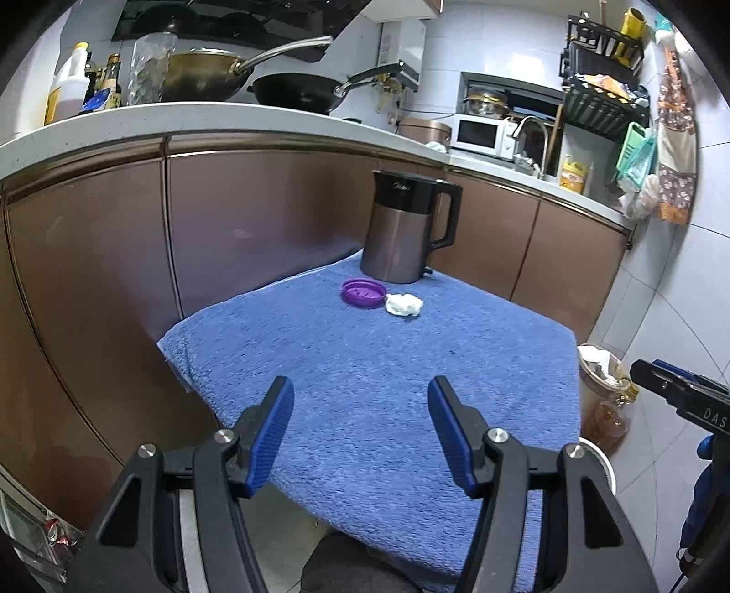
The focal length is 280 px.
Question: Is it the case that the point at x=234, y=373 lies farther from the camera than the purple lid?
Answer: nope

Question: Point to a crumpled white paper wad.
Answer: x=404, y=304

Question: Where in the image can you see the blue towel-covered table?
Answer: x=365, y=387

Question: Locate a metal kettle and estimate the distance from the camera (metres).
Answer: x=405, y=226, 0.570 m

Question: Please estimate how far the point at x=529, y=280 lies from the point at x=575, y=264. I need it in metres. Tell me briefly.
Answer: Close to 0.236 m.

